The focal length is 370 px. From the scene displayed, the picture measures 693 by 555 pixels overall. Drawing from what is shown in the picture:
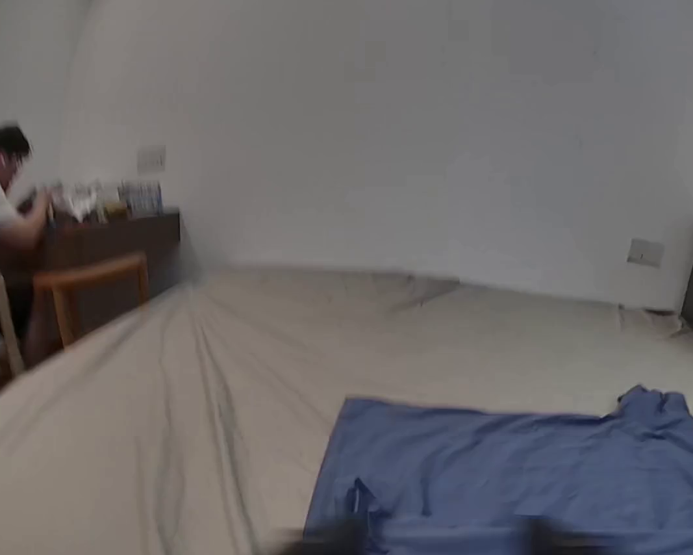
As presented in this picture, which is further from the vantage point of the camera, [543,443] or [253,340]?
[253,340]

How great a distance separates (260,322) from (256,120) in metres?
0.932

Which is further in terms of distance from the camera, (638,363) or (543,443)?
(638,363)

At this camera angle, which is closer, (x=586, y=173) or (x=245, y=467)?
(x=245, y=467)

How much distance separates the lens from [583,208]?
1.228m

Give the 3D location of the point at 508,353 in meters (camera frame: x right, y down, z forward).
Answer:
(0.360, 0.165, 0.759)

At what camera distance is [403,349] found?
76.6 centimetres

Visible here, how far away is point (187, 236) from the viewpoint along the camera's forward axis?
5.308 feet

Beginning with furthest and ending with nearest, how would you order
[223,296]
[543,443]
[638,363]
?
[223,296] > [638,363] > [543,443]

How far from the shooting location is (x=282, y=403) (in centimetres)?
55.6

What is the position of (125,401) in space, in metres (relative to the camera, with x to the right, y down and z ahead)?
(-0.387, 0.180, 0.546)

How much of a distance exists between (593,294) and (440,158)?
827mm

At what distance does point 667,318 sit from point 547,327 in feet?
2.494

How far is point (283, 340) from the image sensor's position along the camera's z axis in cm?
80.1

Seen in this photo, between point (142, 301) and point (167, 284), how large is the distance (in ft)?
1.366

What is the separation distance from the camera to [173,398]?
1.846ft

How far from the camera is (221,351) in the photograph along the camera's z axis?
2.439ft

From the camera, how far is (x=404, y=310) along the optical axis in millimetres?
1025

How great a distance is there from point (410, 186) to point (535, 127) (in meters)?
0.527

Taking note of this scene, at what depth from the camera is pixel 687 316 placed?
3.558ft

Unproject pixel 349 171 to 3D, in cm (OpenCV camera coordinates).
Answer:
(-0.4, -40.7, 141.0)

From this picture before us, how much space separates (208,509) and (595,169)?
5.077ft

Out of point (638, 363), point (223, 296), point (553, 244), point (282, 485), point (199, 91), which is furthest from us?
point (199, 91)
